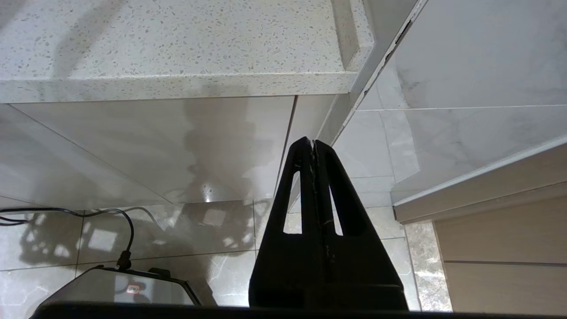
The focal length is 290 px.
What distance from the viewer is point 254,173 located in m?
0.721

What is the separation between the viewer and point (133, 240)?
1007mm

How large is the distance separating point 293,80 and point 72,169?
1.834ft

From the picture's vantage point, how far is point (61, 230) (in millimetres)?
986

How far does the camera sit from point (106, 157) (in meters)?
0.543

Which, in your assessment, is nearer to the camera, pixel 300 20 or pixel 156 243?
pixel 300 20

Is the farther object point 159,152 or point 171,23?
point 159,152

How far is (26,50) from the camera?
26.4 centimetres

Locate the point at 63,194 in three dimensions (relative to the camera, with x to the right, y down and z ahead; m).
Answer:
(-0.614, 0.098, 0.777)

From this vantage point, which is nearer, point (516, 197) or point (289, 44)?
point (289, 44)

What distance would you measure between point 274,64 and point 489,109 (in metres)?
0.323

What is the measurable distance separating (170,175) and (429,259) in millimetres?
1116

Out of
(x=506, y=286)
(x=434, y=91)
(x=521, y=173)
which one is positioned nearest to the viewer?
(x=434, y=91)

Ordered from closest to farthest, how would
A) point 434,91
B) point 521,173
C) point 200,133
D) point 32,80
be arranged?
point 32,80, point 434,91, point 200,133, point 521,173

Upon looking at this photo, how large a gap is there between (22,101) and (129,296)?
619 millimetres

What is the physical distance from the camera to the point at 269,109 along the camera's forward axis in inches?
15.50

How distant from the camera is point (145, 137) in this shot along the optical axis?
463 mm

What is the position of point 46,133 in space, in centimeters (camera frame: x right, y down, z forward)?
(-36.0, -3.8, 42.4)

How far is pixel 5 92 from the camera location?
0.902ft

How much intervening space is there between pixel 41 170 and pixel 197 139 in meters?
0.372

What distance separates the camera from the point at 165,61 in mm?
271

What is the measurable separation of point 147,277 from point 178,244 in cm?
25.8

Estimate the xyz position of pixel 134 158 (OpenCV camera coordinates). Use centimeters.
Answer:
(-29.9, -0.1, 56.0)
